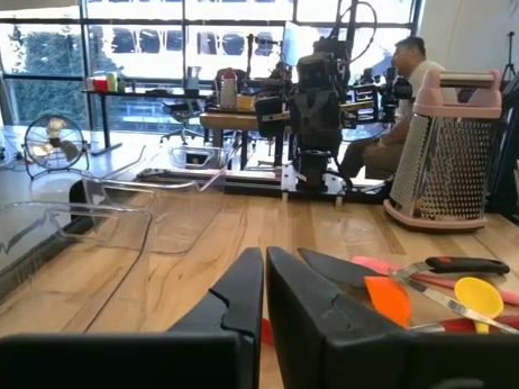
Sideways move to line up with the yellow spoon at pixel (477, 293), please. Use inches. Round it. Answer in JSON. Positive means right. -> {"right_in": 10}
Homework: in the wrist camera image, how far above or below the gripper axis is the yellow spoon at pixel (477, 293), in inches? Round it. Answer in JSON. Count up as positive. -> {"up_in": -7}
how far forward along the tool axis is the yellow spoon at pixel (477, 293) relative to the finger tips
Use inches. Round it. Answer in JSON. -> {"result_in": 9}
